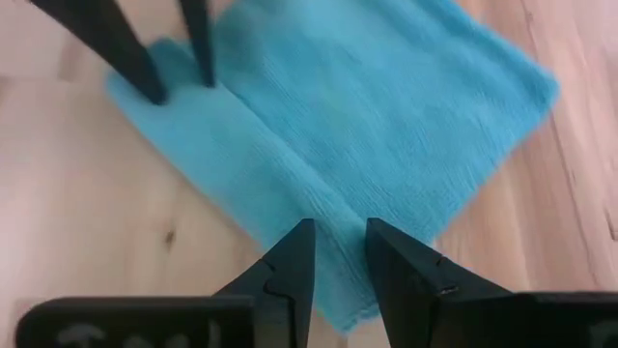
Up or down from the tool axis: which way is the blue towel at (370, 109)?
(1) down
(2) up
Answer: 2
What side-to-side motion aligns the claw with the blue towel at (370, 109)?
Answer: 1.9 centimeters right.
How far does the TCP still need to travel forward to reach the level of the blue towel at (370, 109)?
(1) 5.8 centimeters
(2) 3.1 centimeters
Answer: 1
